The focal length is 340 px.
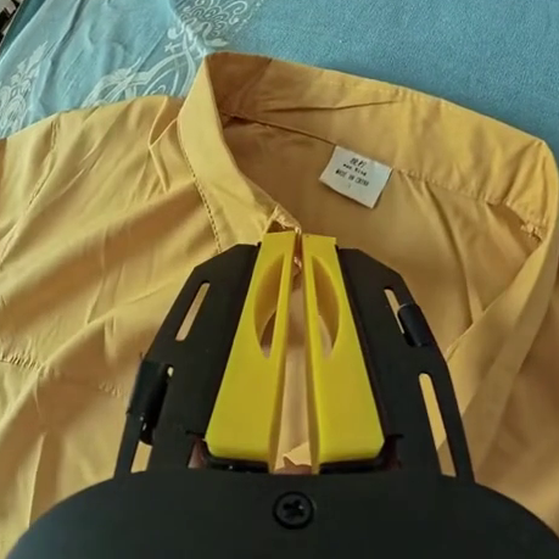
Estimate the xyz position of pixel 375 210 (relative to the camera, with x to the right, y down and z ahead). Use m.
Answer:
(0.060, -0.043, 0.205)

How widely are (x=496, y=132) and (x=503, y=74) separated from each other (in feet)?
0.28

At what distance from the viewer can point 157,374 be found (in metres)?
0.07

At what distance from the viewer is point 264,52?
263 mm

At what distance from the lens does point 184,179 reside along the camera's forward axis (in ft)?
0.83

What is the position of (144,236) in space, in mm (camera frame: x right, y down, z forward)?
(-109, -33, 263)

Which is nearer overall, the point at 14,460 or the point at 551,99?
the point at 551,99

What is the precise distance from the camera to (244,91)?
0.23 meters

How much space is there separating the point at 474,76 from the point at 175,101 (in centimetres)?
25.1

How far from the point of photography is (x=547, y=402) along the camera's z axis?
0.15 meters

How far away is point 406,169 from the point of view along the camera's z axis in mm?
197

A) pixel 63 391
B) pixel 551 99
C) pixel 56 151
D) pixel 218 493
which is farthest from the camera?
pixel 56 151

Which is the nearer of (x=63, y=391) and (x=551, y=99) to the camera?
(x=551, y=99)

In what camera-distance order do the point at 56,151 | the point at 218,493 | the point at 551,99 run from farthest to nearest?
the point at 56,151 > the point at 551,99 > the point at 218,493

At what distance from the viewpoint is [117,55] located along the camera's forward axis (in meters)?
0.34

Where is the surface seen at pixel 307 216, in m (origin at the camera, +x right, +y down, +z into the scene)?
(0.018, -0.041, 0.220)

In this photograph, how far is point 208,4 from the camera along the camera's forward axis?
30.0 centimetres

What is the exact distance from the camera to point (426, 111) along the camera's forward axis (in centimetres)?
17.2

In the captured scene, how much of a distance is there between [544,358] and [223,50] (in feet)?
1.16

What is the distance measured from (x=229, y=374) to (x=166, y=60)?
1.193ft

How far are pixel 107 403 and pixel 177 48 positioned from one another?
35.6 cm

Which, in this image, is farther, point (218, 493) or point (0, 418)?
point (0, 418)

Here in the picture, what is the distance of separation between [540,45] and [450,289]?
207 mm
